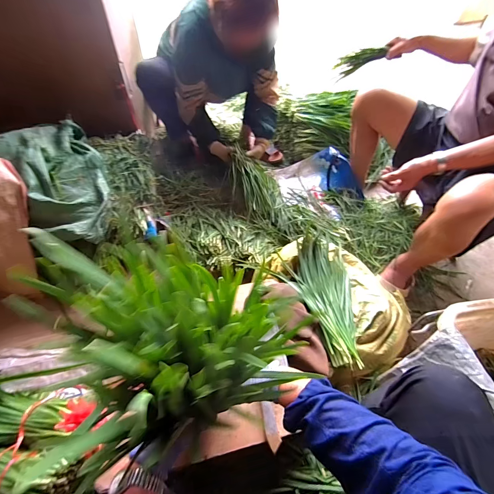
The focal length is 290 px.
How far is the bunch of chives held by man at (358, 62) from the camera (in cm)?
128.3
